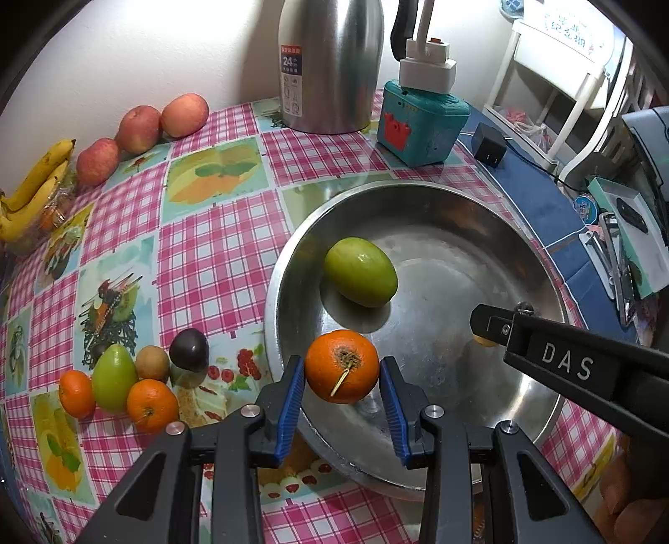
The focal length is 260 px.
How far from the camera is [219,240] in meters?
0.199

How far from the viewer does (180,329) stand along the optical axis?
165mm

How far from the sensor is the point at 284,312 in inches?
5.87

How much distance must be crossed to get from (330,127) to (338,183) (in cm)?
10.7

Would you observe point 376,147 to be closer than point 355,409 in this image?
No

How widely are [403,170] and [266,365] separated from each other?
23.9 cm

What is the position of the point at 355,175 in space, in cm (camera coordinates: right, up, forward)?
(1.6, 12.2, 24.3)

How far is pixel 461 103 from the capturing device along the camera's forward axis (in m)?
0.195

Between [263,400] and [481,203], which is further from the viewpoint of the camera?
[481,203]

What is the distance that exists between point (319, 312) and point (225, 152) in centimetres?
23.0

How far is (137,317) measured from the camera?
0.165 m

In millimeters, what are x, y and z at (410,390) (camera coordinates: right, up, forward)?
(27, -35, 88)

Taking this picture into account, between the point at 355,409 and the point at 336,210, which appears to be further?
the point at 336,210

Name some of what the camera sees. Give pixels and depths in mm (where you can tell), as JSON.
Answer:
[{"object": "steel thermos", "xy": [330, 63]}, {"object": "orange", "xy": [342, 366], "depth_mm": 108}, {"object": "green fruit", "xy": [361, 272], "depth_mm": 156}, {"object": "steel bowl", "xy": [540, 268], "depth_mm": 177}, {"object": "brown fruit", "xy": [151, 363], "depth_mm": 134}, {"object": "dark plum", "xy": [189, 350], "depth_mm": 139}]

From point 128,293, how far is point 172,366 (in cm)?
8.7

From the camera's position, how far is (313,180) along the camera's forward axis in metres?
0.234

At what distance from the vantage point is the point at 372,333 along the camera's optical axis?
0.176 m

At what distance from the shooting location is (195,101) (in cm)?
24.1
